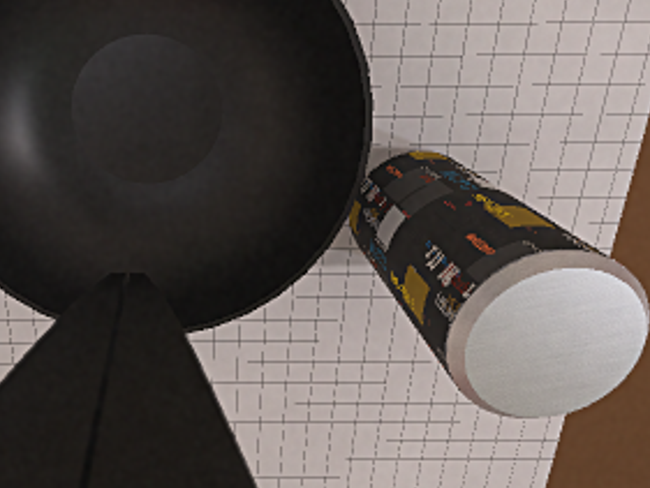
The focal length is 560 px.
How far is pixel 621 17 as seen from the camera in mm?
305

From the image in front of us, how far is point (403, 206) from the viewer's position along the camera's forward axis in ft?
0.861

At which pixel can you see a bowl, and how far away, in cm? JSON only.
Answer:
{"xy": [139, 102], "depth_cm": 25.8}

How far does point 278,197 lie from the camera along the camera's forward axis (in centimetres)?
27.7

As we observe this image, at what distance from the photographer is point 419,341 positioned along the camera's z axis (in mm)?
362

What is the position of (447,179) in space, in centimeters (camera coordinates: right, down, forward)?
(4.9, -3.0, 26.7)

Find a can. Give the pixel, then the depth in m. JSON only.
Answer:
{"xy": [498, 287], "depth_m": 0.203}

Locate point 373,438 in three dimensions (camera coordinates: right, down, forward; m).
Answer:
(0.024, 0.119, 0.387)

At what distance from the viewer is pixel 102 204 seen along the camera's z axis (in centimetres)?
27.2

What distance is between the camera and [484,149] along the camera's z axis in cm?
31.8

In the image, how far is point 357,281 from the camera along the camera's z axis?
1.098 ft

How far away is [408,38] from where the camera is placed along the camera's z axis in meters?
0.283
